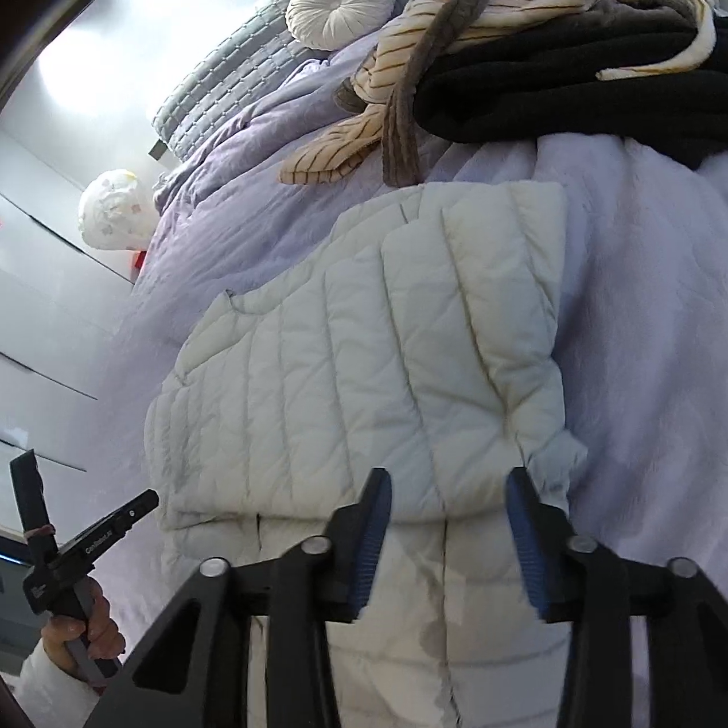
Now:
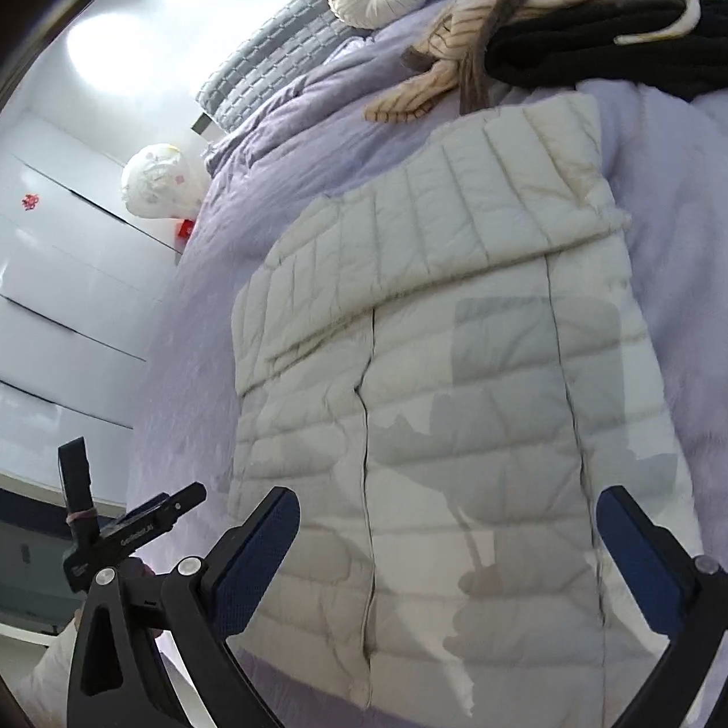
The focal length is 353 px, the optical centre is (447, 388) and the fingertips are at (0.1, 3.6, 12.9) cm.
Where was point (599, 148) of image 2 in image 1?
[554, 298]
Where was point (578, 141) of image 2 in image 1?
[517, 302]
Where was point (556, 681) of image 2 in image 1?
out of view
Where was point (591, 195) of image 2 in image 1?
[526, 411]
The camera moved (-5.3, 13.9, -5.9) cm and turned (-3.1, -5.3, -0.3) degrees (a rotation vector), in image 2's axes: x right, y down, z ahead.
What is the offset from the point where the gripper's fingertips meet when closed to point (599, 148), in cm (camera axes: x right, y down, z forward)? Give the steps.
Same point in image 1: (554, 298)
Lens distortion: too large to triangulate
Estimated depth: about 20.5 cm
Right of the camera: about 11.6 cm
Down from the camera: about -18.4 cm
Offset = (right, down, depth) - fingertips = (11.6, -18.4, 20.5) - (0.1, 3.6, 12.9) = (11.5, -22.0, 7.6) cm
If I closed now, would that point be between the fingertips? no
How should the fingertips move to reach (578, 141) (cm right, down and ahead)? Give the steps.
Same point in image 1: (517, 302)
Lens distortion: too large to triangulate
Estimated depth: about 21.0 cm
Right of the camera: about 10.1 cm
Down from the camera: about -19.2 cm
Offset = (right, down, depth) - fingertips = (10.1, -19.2, 21.0) - (0.1, 3.6, 12.9) = (10.0, -22.8, 8.1) cm
If I closed now, would that point be between the fingertips? no
